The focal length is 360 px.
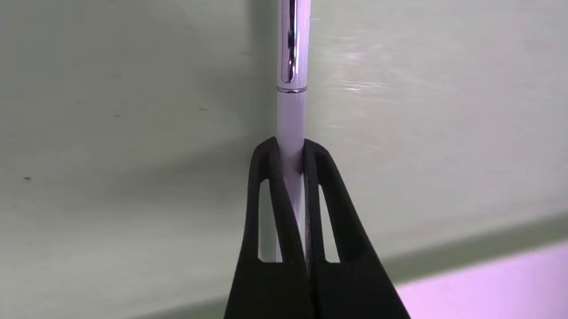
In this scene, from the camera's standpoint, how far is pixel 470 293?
204 mm

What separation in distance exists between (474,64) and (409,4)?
3.7 cm

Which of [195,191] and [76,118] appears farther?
[195,191]

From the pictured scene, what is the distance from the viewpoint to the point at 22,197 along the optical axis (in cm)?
12.5

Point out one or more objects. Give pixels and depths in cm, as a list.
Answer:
- white pen (291, 115): 12.5 cm

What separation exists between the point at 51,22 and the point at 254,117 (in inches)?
2.81

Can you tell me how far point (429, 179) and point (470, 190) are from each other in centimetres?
2.4

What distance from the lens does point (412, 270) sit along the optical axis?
7.29 inches

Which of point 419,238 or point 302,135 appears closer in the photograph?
point 302,135

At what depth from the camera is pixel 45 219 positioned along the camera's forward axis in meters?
0.131

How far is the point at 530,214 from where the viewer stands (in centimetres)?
18.4

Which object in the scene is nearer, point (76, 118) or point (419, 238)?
point (76, 118)

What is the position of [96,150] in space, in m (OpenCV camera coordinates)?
(-0.068, -0.003, 0.124)

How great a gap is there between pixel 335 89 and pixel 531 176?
0.109 m

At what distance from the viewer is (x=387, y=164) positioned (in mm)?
153

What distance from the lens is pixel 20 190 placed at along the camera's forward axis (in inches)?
4.88

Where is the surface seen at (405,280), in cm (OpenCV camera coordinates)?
(6.2, 6.2, 18.7)

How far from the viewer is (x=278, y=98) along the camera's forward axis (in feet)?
0.409
